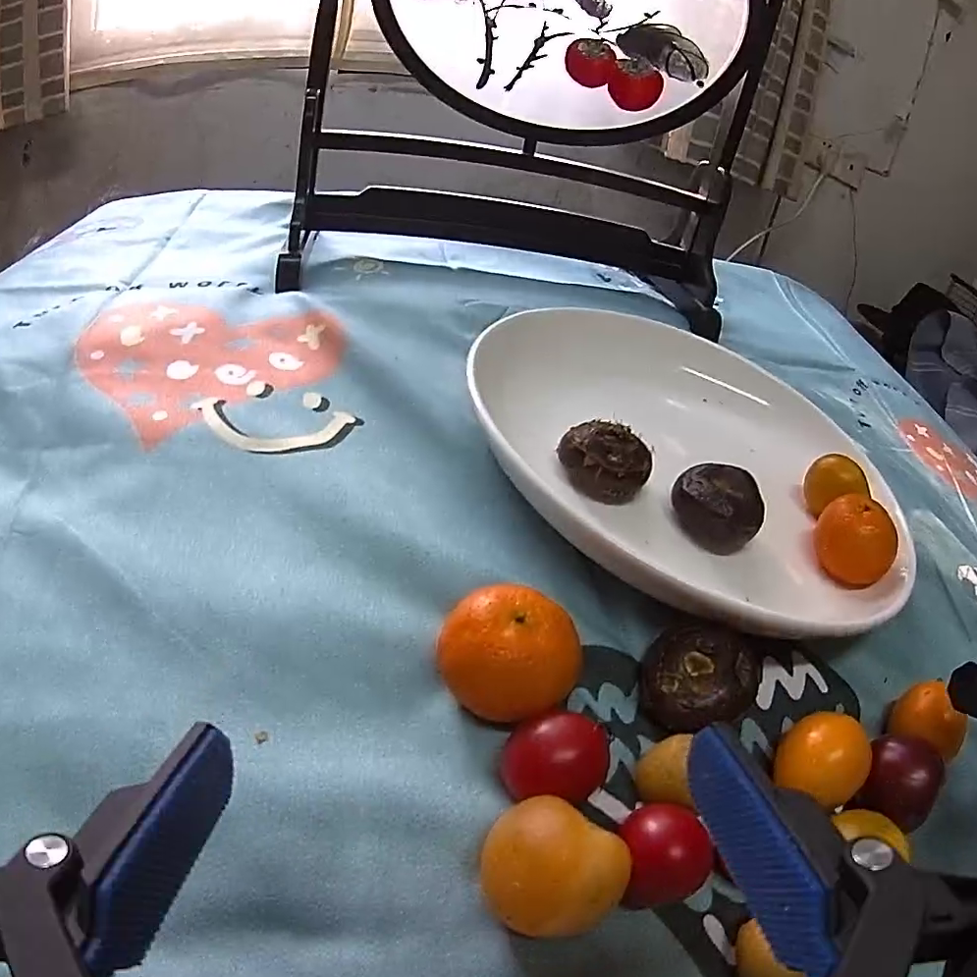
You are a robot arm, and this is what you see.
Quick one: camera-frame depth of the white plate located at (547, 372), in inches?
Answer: 12.8 inches from the camera.
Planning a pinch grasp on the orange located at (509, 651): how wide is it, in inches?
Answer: Looks like 1.7 inches.
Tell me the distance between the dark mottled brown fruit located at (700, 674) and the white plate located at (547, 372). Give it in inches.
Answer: approx 7.8 inches
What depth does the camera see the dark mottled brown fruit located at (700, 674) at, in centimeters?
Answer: I'd say 19.2 centimeters.
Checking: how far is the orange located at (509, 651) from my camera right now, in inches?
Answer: 6.8 inches, roughly.
